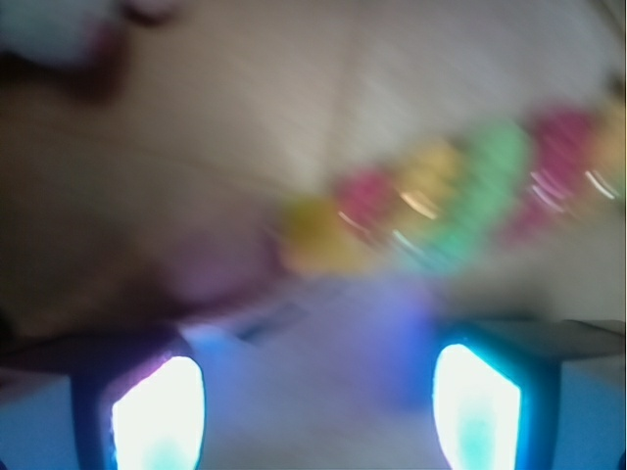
[INFO] depth reading for the point at <334, 420>: 6 centimeters
[INFO] the point at <257, 364> z distance from camera: 6 centimeters
[INFO] the point at <267, 283> depth value: 6 centimeters
[INFO] camera range to the point at <335, 422>: 6 centimeters
[INFO] the point at <361, 433> camera range: 6 centimeters
[INFO] the point at <255, 446> distance from viewpoint: 6 centimeters
[INFO] estimated depth of the point at <105, 129>: 5 centimeters
